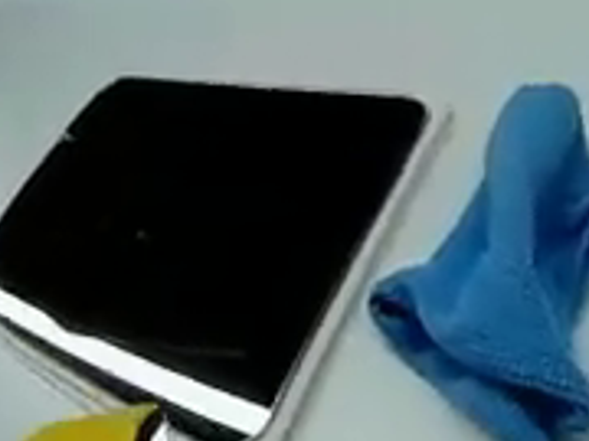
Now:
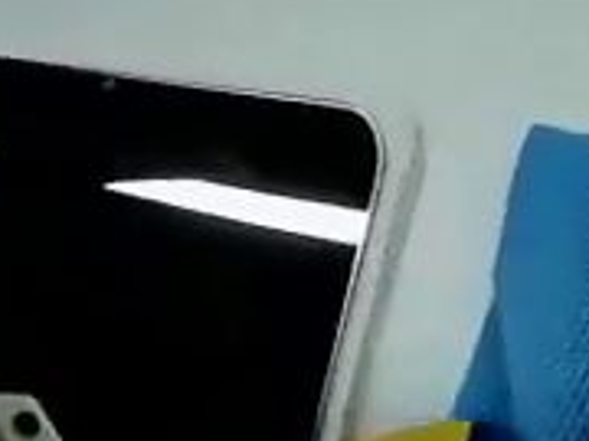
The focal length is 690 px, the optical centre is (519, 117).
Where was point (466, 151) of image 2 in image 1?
[474, 121]
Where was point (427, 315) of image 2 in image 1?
[439, 197]
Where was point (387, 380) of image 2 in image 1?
[408, 232]
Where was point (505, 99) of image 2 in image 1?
[500, 98]
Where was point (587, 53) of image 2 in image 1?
[551, 77]
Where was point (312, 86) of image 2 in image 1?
[381, 95]
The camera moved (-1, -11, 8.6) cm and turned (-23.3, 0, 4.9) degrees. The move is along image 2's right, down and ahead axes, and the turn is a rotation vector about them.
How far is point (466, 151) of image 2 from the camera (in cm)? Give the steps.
Match in image 1: (474, 121)
Lens distortion: small
With the camera's turn undone = (474, 121) rotated by (23.3, 0, -4.9) degrees = (458, -171)
Shift in y = -171 − 151 = -322 px
Pixels from centre = -171 − 117 = -288 px
Depth = (focal length × move down − pixels from centre × move ahead) ÷ shift = (690 × (-11) − (-288) × 8.6) ÷ (-322) = (-7590 − (-2476.8)) ÷ (-322) = -5113.2 ÷ (-322) = 15.9 cm
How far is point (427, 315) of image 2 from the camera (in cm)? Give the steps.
Match in image 1: (439, 197)
Lens distortion: too large to triangulate
Depth ≈ 14.6 cm
